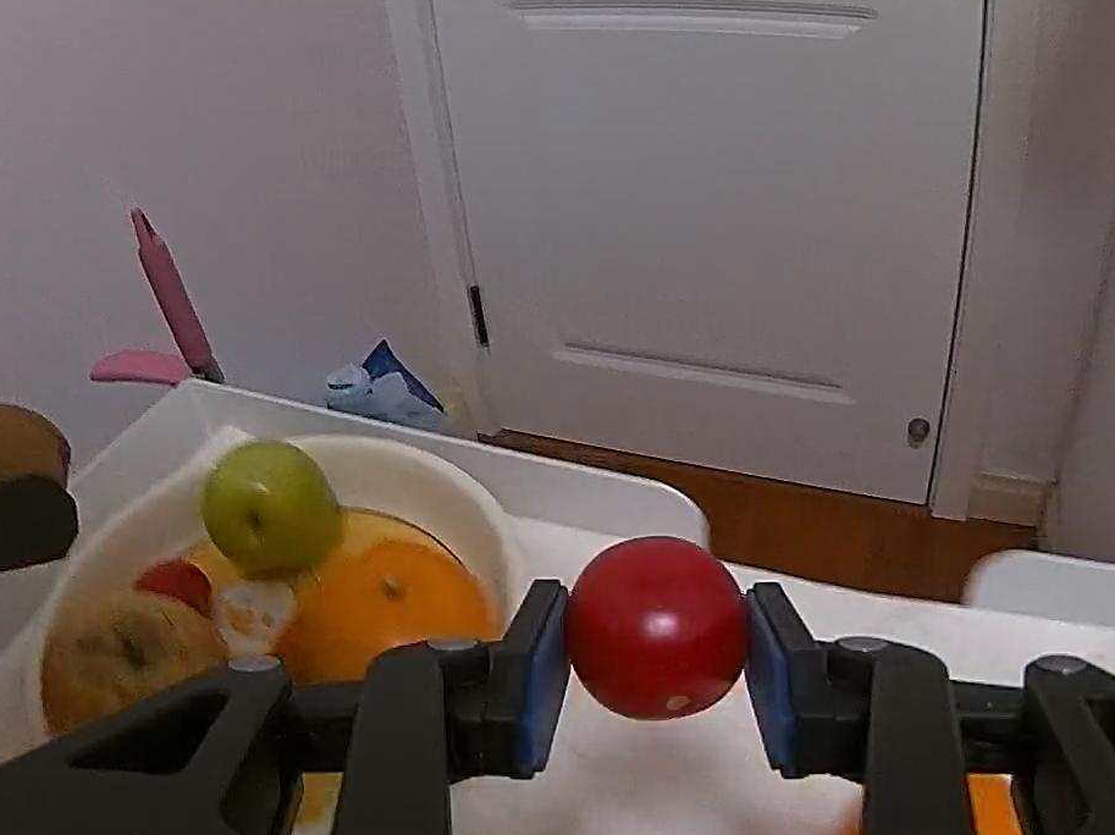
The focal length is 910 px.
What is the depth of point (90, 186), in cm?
79.5
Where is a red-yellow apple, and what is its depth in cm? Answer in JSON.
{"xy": [132, 657], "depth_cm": 24.2}
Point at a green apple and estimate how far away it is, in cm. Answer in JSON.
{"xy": [269, 504], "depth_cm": 32.8}
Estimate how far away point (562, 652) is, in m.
0.124
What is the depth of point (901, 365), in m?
1.284
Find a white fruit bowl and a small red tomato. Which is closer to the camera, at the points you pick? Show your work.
White fruit bowl: pixel (456, 492), depth ~ 35.2 cm
Small red tomato: pixel (657, 626), depth ~ 12.5 cm
Compare the depths: 12.5 < 35.2
Answer: small red tomato
